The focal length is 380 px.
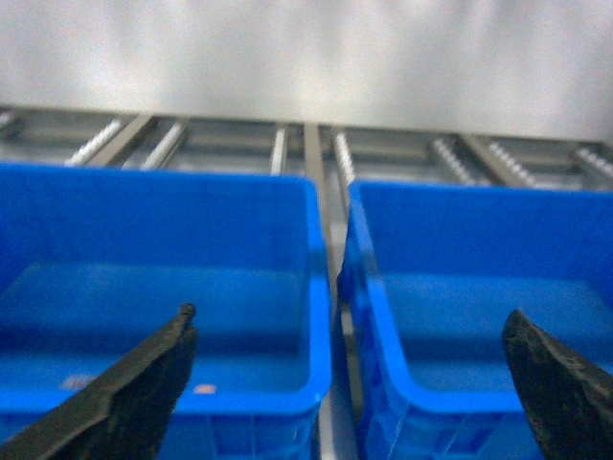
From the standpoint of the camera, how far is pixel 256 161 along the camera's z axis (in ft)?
3.50

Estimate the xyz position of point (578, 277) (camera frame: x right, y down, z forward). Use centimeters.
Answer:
(41.9, 5.4, 60.7)

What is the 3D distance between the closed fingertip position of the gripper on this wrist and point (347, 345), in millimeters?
384

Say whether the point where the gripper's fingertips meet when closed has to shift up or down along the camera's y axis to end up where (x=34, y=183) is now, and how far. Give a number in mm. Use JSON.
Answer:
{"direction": "up", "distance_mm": 97}

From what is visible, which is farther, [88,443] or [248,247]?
[248,247]

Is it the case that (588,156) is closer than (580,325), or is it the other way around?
(580,325)

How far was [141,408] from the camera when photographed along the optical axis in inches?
2.94

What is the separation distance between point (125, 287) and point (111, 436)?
20.36 inches

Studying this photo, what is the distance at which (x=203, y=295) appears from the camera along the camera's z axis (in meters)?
0.53

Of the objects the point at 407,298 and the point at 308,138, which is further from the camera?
the point at 308,138

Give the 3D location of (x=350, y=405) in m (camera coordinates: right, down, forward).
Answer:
(0.040, 0.171, 0.406)

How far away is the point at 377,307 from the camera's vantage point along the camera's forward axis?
323 mm

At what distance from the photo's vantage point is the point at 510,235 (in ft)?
1.82

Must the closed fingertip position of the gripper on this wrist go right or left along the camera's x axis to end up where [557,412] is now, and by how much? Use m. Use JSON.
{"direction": "right", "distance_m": 0.042}

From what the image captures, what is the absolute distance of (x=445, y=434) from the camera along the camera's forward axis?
28.1 cm

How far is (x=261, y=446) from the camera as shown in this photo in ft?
0.93

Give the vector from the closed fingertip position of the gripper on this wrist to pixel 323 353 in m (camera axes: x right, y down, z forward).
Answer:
(-0.001, 0.056, 0.176)

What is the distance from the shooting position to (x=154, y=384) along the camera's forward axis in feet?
0.26

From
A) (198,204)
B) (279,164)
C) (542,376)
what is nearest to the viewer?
(542,376)

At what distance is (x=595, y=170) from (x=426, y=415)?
3.580 ft

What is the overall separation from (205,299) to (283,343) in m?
0.13

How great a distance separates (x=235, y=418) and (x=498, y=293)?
0.46 meters

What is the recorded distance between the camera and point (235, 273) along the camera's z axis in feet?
1.85

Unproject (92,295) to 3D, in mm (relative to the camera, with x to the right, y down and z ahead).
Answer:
(-294, 71, 519)

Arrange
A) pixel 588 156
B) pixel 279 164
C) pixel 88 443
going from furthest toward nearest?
1. pixel 588 156
2. pixel 279 164
3. pixel 88 443

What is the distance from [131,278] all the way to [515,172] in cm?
88.0

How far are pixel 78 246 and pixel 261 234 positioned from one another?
259 mm
